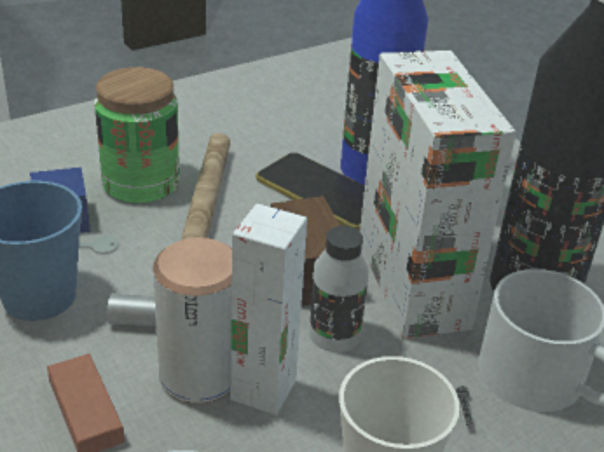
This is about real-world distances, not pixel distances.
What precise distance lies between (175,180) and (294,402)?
0.313 m

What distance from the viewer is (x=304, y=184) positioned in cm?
95.9

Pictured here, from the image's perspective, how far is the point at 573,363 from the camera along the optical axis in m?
0.695

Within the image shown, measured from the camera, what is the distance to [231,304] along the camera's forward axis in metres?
0.666

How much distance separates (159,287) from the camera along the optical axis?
65.5 cm

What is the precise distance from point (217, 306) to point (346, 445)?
13.7 centimetres

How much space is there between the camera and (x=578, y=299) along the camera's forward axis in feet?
2.443

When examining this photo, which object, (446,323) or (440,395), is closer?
(440,395)

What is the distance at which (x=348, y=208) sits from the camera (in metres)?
0.927

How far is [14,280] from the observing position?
0.745 meters

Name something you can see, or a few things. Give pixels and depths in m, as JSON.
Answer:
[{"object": "bottle", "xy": [383, 30], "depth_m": 0.867}, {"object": "mug", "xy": [540, 362], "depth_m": 0.693}, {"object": "box", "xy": [432, 191], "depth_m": 0.691}]

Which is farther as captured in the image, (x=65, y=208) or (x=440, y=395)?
(x=65, y=208)

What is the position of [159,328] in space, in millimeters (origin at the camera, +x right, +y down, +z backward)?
(-108, 79, -684)

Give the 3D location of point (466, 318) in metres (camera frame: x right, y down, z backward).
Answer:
(0.147, 0.083, -0.788)

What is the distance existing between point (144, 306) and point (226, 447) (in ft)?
0.500

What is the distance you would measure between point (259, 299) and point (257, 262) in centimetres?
3.3

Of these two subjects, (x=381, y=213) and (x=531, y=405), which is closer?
(x=531, y=405)

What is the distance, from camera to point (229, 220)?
91.3 centimetres
